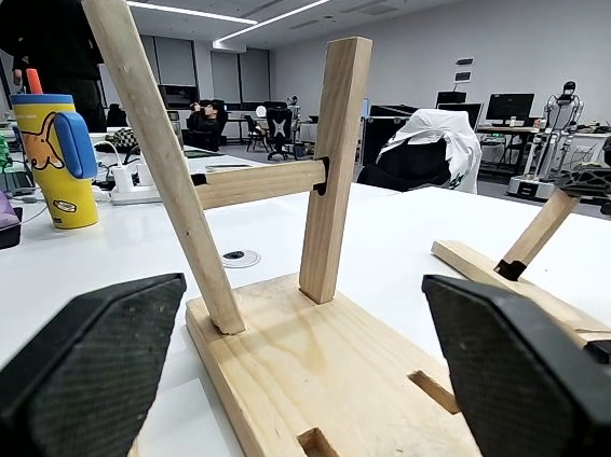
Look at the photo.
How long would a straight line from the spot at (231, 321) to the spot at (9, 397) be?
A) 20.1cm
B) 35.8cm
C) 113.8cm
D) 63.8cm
A
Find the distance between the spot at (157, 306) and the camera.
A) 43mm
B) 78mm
B
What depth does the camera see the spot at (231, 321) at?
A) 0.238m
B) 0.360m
A
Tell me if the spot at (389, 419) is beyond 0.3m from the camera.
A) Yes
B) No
B
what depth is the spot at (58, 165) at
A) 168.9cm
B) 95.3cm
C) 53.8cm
C
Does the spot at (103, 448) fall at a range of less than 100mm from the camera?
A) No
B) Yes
B
